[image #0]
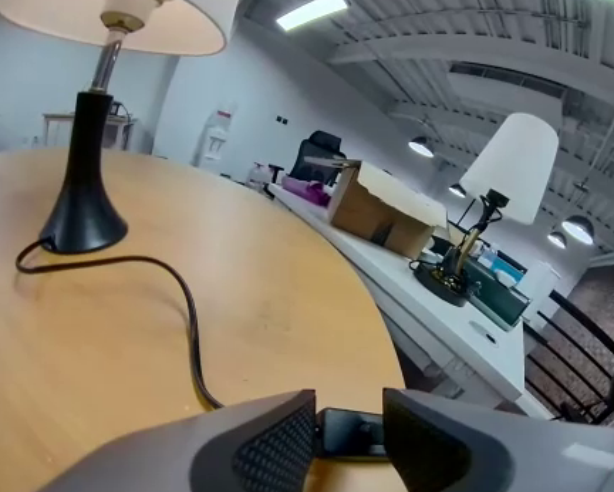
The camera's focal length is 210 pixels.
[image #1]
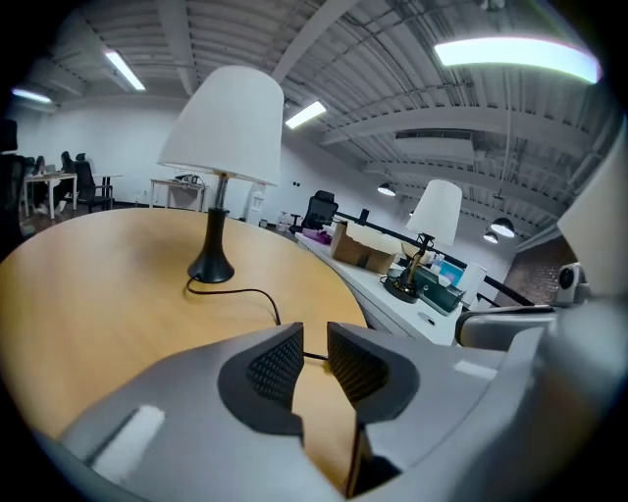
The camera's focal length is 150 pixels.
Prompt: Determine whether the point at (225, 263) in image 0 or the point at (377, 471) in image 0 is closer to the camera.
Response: That's the point at (377, 471) in image 0.

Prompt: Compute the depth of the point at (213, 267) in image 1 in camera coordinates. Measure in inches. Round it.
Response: Depth: 10 inches.

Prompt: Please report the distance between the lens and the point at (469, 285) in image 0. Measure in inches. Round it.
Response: It's about 13 inches away.

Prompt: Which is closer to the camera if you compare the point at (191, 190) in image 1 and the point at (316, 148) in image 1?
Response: The closer one is the point at (191, 190) in image 1.

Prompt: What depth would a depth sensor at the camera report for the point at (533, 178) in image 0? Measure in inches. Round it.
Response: Approximately 9 inches.

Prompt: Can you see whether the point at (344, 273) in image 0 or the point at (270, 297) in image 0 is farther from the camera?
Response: The farther one is the point at (344, 273) in image 0.

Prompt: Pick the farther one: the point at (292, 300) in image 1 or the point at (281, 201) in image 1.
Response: The point at (281, 201) in image 1 is the farther one.

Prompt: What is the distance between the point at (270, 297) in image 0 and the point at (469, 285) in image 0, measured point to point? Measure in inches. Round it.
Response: roughly 15 inches

